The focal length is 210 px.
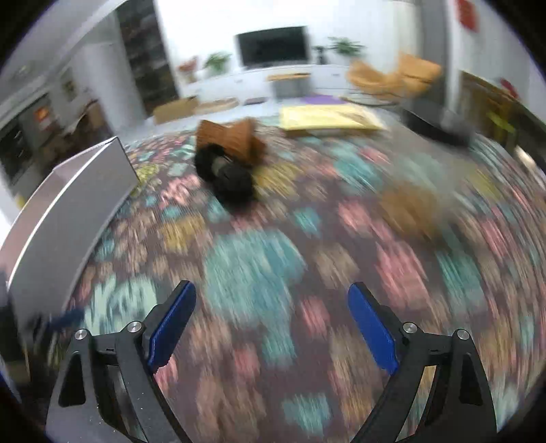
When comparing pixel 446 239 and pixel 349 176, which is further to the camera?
pixel 349 176

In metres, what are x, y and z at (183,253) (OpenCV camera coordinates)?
(-0.093, 0.030, 0.210)

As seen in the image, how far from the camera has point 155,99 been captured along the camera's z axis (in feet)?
8.43

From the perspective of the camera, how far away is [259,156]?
1.032ft

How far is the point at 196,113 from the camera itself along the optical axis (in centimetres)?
238.4

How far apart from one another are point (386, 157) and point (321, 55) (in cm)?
267.6

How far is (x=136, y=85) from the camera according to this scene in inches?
92.98

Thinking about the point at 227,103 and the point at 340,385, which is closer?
the point at 340,385

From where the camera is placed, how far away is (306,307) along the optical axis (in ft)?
0.51

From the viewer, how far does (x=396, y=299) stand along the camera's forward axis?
14.4 centimetres

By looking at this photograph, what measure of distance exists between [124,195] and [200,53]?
118.51 inches

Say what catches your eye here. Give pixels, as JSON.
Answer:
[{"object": "grey box", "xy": [68, 201]}]

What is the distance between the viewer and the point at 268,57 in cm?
208.4

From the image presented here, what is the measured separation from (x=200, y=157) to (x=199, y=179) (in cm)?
4.8

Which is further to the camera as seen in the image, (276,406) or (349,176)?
(349,176)

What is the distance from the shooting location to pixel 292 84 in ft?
7.13

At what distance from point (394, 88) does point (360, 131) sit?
157.5cm

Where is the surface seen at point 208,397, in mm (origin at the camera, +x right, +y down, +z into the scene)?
(-46, 128, 114)
